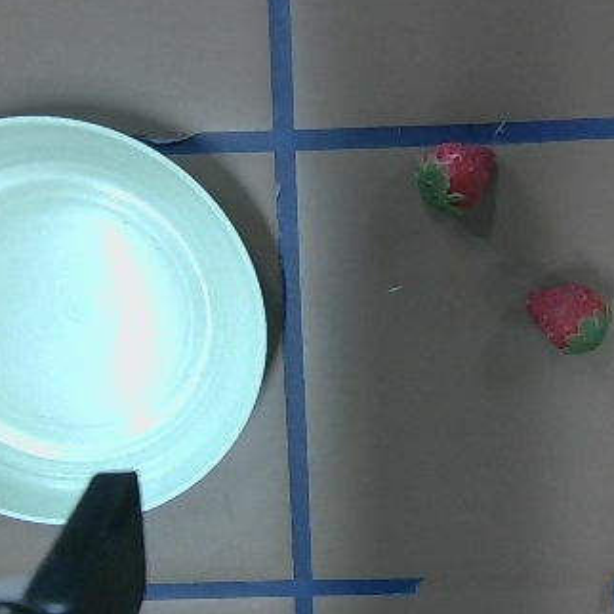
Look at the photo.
<question>Does the strawberry near (456, 174) have a width larger than 2 cm?
[A] No
[B] Yes</question>
<answer>B</answer>
<question>Moving the strawberry near (456, 174) horizontally to reach the plate near (54, 307): right or left?
[A] right
[B] left</question>
<answer>B</answer>
<question>If the strawberry near (456, 174) were slid to the plate near (54, 307), which way would it move in the image, down or up?
[A] up
[B] down</question>
<answer>B</answer>
